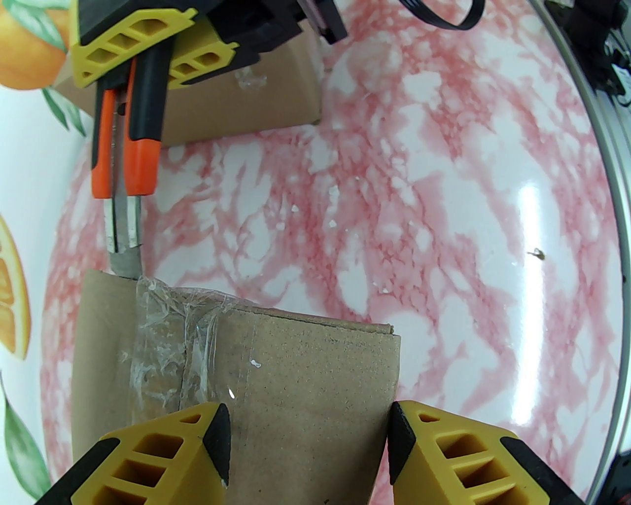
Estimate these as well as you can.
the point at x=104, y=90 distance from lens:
4 inches.
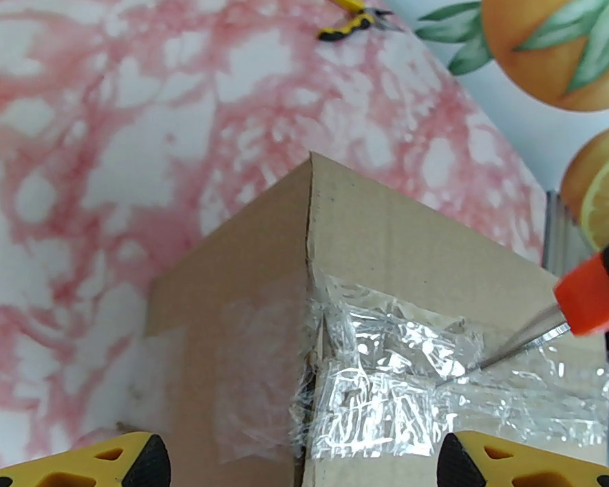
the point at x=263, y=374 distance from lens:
5 inches.
